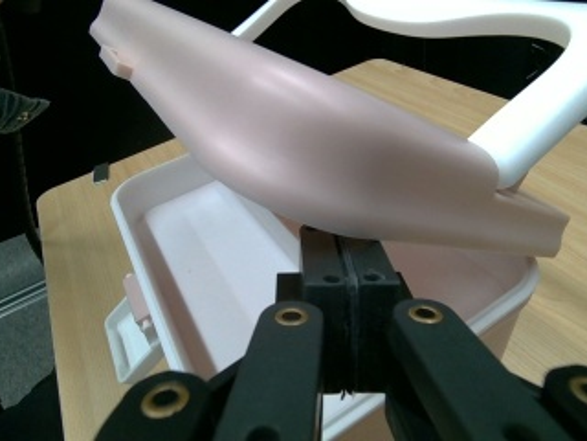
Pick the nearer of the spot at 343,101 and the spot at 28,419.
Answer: The spot at 343,101
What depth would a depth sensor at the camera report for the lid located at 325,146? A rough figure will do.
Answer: About 8 cm
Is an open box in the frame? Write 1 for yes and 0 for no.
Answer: 1
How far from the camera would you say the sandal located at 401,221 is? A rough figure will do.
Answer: Not in this picture
